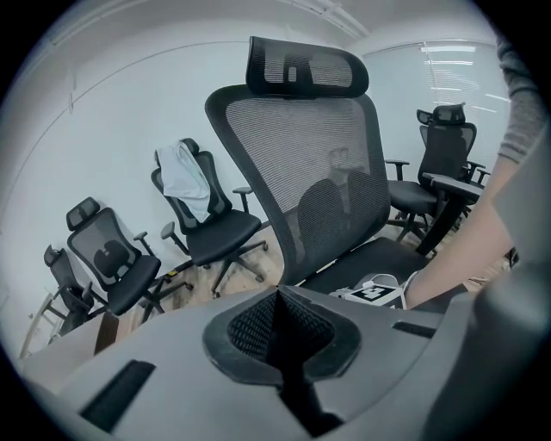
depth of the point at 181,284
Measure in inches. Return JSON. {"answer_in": 36.8}
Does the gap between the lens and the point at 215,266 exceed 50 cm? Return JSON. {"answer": true}
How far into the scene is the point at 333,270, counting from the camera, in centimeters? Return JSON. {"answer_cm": 42.2}
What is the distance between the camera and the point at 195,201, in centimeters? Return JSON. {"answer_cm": 90.2}
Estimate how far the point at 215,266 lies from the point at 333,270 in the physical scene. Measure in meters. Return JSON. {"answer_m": 1.143}
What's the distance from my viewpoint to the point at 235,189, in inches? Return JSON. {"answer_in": 37.8}
